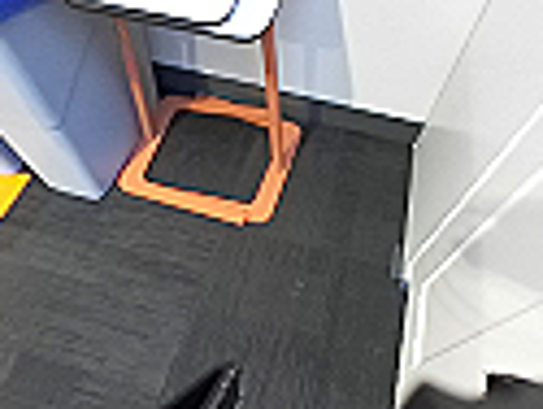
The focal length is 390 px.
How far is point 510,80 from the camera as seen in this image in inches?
29.62

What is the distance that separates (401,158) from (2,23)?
3.791 feet

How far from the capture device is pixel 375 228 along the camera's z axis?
120.8cm

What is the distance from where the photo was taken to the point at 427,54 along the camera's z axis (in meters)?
1.143

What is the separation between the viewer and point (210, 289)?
1072 mm

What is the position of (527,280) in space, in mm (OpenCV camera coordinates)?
(366, 109, 533)

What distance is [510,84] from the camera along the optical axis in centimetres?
74.6

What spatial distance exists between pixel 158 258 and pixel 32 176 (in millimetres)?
504

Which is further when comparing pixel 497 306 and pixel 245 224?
pixel 245 224

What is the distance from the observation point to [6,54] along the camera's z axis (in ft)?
2.460

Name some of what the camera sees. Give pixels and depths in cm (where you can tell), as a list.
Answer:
- white wardrobe door (540, 219): 53.8 cm
- white-topped desk (193, 10)
- pale grey bin (49, 97): 87.8 cm

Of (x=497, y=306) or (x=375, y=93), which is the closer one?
(x=497, y=306)

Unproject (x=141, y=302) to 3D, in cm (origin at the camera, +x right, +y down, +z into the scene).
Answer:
(-34.6, 26.1, 104.8)

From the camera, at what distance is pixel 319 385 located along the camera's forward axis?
3.126ft

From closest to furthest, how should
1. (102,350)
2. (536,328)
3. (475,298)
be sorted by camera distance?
1. (536,328)
2. (475,298)
3. (102,350)

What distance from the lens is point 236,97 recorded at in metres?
1.411

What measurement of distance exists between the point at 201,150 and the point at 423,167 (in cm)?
72.7

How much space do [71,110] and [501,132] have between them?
0.951 meters
